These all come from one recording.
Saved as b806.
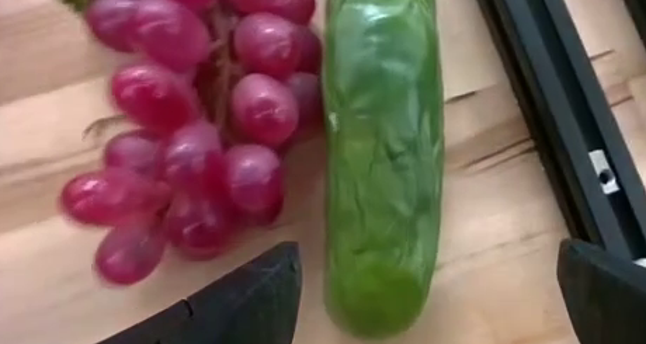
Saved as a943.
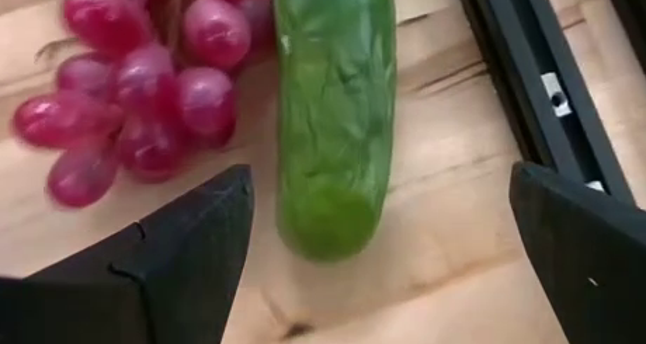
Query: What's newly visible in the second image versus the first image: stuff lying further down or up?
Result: Down
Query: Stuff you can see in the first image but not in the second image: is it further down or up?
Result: Up
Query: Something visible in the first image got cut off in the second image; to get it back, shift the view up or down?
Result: Up
